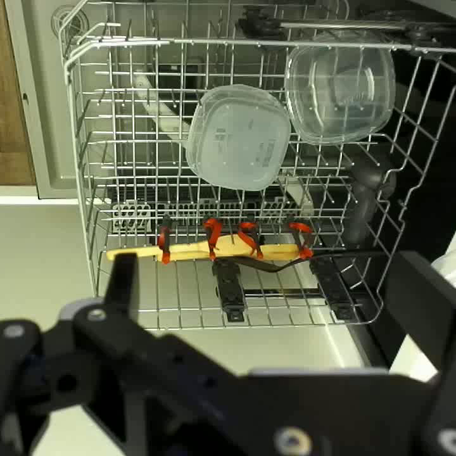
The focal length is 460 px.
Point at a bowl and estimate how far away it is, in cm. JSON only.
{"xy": [240, 139], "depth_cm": 72.0}
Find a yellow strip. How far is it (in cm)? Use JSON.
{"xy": [231, 245], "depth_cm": 92.2}
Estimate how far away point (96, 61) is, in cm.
77.6
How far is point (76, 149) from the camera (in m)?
0.699
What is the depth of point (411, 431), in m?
0.081
